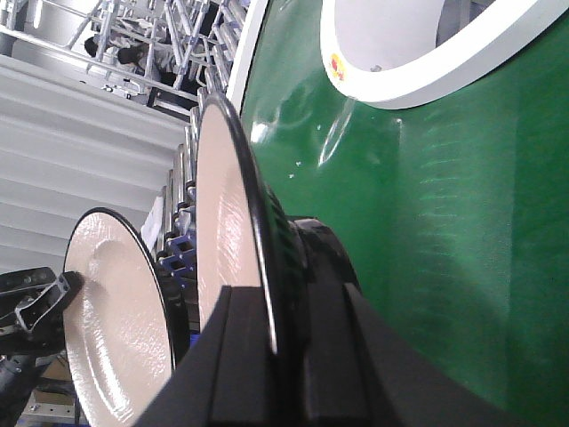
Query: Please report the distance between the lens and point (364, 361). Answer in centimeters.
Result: It's 8.8 cm away.
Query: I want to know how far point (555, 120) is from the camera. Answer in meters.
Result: Maybe 0.366 m.
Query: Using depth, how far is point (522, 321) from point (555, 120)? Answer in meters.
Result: Close to 0.166 m.
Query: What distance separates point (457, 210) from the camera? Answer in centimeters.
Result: It's about 43.3 cm away.
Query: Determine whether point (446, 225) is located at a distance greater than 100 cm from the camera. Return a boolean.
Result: false
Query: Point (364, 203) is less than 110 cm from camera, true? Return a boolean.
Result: true
